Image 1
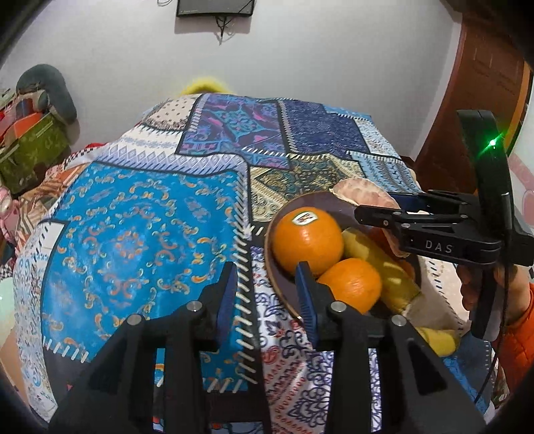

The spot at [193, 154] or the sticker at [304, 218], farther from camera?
spot at [193, 154]
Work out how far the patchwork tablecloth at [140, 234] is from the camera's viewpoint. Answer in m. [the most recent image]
0.182
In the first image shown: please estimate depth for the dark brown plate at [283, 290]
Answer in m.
0.173
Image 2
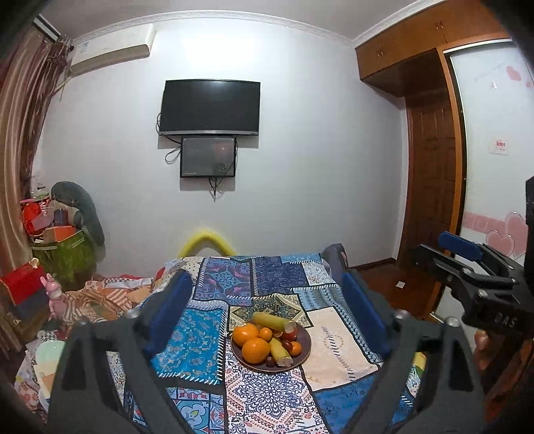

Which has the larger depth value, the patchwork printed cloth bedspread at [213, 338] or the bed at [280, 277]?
bed
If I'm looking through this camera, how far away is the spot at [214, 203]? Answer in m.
1.499
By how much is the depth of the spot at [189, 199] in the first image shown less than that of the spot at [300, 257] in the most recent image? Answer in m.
0.648
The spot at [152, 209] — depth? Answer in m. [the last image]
1.369
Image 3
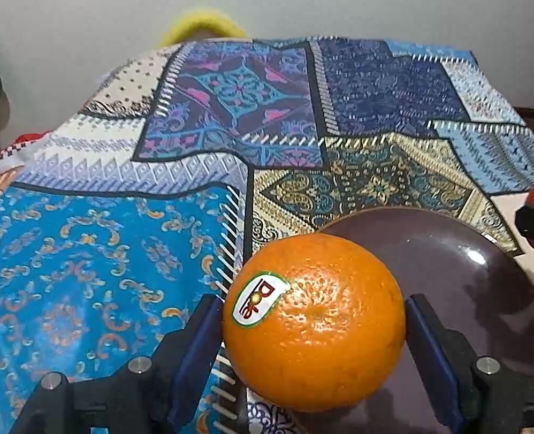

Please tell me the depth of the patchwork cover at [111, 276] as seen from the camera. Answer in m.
0.216
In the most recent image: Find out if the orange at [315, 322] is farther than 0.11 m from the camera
No.
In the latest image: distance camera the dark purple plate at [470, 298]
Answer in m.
0.197
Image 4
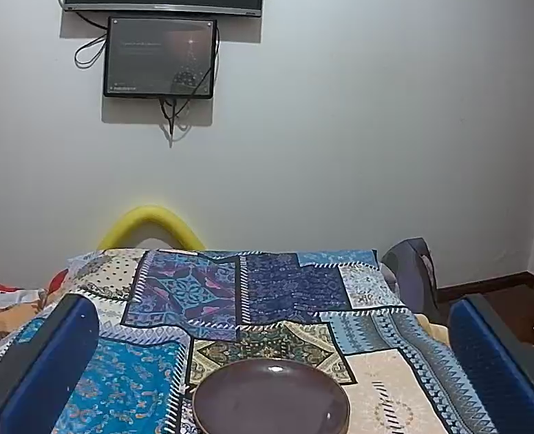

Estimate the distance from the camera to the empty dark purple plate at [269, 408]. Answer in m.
0.514
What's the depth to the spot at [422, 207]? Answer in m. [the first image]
0.172
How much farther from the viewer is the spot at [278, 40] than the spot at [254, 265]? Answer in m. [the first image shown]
0.673
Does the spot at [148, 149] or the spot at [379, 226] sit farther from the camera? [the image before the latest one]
spot at [148, 149]
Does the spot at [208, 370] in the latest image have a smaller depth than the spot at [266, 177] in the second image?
Yes.
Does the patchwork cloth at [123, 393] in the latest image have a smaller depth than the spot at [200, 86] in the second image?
Yes.
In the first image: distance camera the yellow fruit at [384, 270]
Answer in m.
0.162
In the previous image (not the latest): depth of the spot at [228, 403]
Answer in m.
0.158
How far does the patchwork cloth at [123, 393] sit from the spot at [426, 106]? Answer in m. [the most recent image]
1.699
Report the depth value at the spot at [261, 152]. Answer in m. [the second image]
1.521
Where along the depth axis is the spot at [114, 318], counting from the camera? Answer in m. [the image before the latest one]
0.195
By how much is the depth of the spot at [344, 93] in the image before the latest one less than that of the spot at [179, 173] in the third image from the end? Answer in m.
0.980
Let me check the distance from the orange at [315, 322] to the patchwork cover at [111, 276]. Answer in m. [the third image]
0.178
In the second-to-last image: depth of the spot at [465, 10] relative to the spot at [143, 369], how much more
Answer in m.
0.986
